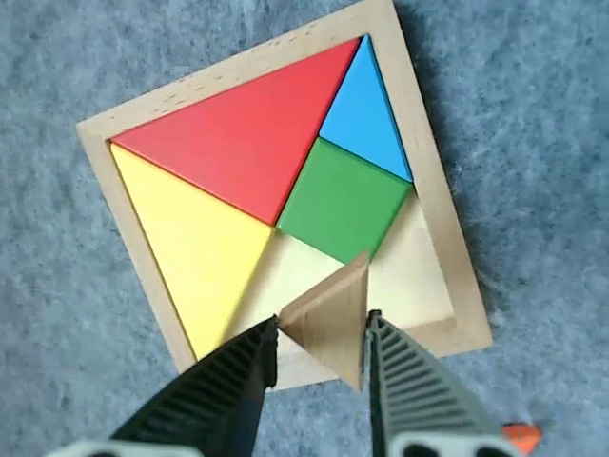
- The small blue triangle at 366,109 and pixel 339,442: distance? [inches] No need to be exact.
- 6 in.
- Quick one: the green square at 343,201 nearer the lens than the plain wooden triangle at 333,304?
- No.
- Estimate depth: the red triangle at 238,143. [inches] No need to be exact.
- 6 in.
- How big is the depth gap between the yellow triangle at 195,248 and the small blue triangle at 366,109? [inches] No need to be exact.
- 1 in.
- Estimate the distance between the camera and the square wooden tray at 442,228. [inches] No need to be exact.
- 6 in.
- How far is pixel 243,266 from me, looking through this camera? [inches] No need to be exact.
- 6 in.
